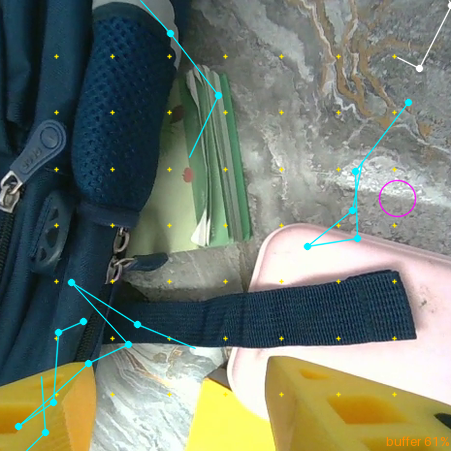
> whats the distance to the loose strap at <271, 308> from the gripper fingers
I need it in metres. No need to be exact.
0.08
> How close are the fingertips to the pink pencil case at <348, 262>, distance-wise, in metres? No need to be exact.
0.09
